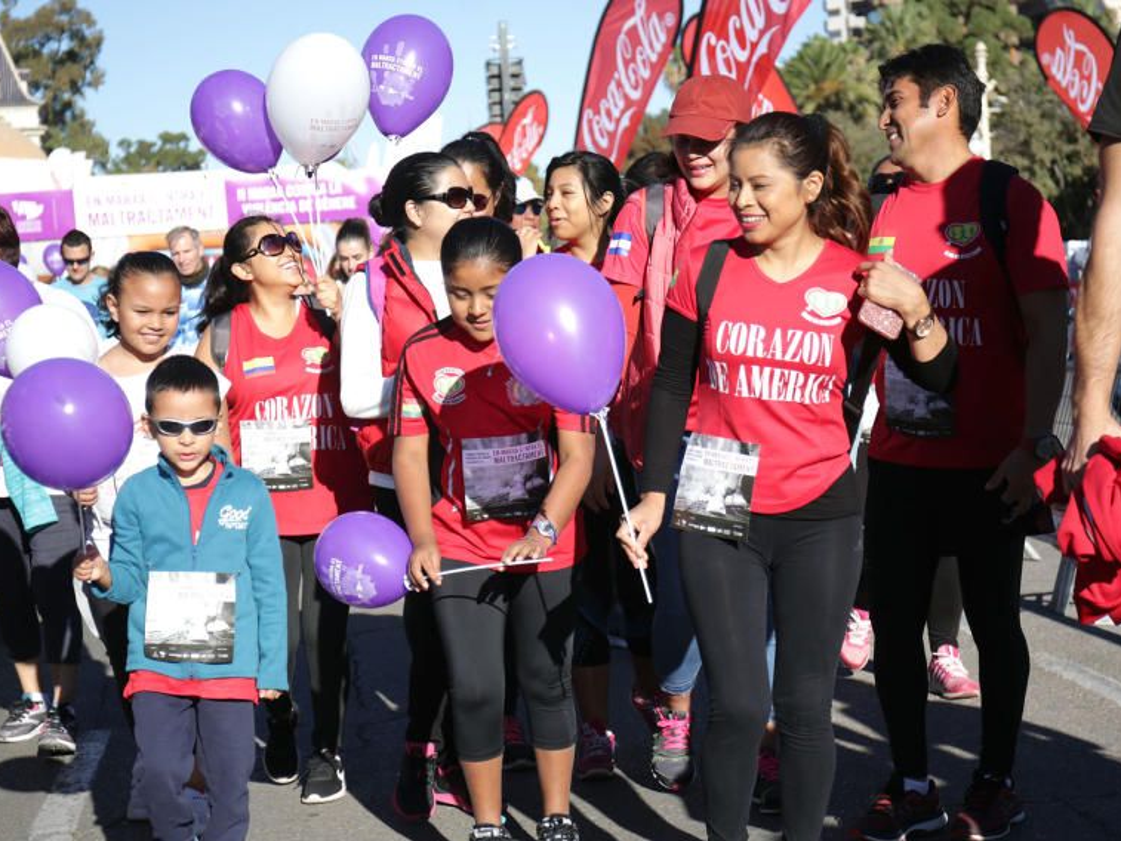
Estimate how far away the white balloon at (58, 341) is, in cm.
517.2
